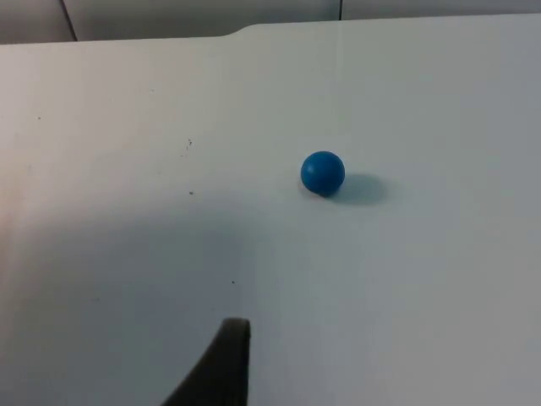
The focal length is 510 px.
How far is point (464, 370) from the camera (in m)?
0.406
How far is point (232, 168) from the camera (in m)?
0.570
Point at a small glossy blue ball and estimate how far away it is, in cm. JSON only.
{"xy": [323, 172], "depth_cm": 50.7}
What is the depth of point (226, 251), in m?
0.494
